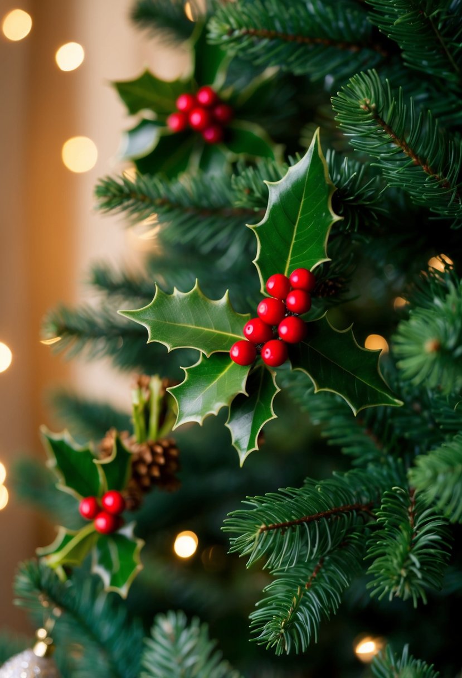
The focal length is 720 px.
Would you mind estimating how wide the pine branch seen at 305,596 is? Roughly is fine. Answer in a sentence.
In reality, the pine branch seen at 305,596 is 0.03 m wide.
How far does the camera sit from the evergreen branch seen at 305,517? Roughly is fine. Answer in a sentence.
The camera depth at the evergreen branch seen at 305,517 is 0.31 m.
What's the end-to-end length of the cluster of red berries seen at 277,320? Roughly is fine. Answer in a sentence.
At full length, the cluster of red berries seen at 277,320 measures close to 0.05 m.
Does the evergreen branch seen at 305,517 have a width larger than 0.019 m?
yep
In the real world, how wide is the holly sprig seen at 222,323? Roughly is fine. Answer in a sentence.
To grasp the holly sprig seen at 222,323, the gripper must open about 0.12 m.
Distance from the evergreen branch seen at 305,517 to the green holly leaf seen at 297,217? Roughly is fine. Answer in a sentence.
The distance separating the green holly leaf seen at 297,217 and the evergreen branch seen at 305,517 is roughly 0.13 m.
Whats the length of the green holly leaf seen at 297,217
Roughly is fine. Answer in a sentence.
Tip to tip, the green holly leaf seen at 297,217 measures about 0.07 m.
